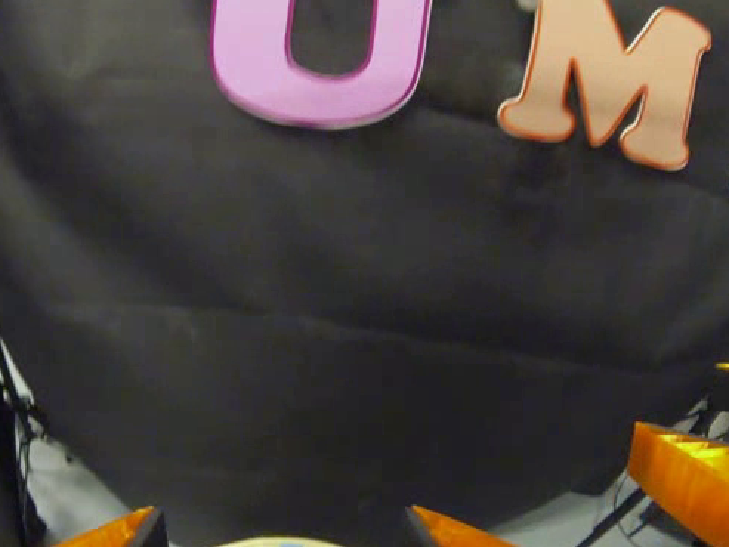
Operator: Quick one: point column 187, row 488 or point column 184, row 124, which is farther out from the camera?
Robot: Point column 187, row 488 is more distant.
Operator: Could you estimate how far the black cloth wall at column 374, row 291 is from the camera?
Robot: That's 59.1 centimeters.
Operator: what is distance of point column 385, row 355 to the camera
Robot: I'd estimate 61.7 centimeters.
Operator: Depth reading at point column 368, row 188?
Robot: That's 55.9 centimeters.
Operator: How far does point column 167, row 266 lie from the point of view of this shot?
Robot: 54.6 centimeters or so.
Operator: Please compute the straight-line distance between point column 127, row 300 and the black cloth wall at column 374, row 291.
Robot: ~31.4 centimeters
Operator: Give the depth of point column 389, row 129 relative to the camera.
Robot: Roughly 54.0 centimeters from the viewpoint.
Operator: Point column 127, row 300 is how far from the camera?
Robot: Around 54.1 centimeters.
